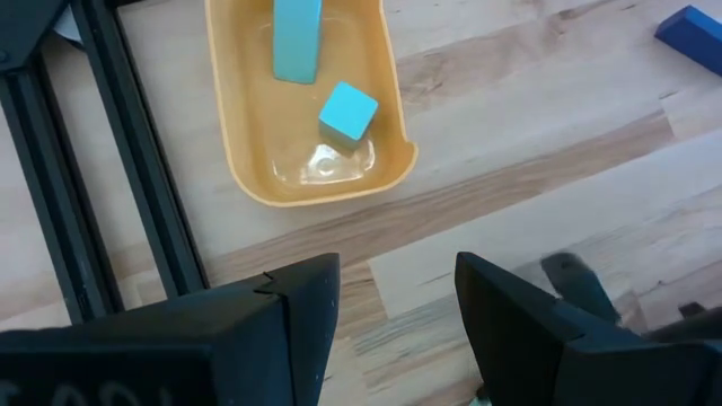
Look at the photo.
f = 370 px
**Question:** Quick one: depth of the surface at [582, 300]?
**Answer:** 20.5 centimetres

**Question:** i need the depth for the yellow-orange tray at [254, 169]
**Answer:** 23.3 centimetres

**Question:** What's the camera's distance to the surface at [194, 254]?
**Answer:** 23.2 centimetres

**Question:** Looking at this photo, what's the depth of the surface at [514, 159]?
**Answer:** 27.4 centimetres

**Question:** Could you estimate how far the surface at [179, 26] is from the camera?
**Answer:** 25.4 centimetres

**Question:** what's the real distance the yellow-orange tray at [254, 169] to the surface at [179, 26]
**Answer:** 12.1 centimetres

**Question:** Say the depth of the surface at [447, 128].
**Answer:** 27.0 centimetres

